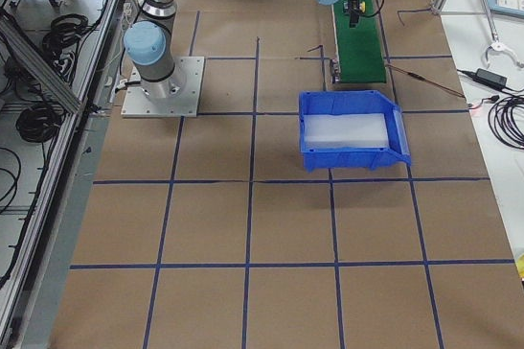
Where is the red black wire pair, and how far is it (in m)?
(418, 78), 1.247 m
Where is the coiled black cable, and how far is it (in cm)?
(501, 118), 124.4 cm
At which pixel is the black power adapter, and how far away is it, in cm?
(486, 76), 132.4 cm
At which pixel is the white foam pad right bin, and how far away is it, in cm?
(322, 130), 111.4 cm
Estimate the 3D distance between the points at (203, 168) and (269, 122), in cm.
25.7
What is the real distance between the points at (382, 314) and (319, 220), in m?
0.281
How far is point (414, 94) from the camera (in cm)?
121.6
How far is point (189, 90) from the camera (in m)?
1.216
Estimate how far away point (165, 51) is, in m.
1.063
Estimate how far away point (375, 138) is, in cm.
109.5
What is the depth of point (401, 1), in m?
1.444
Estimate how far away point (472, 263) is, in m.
0.939
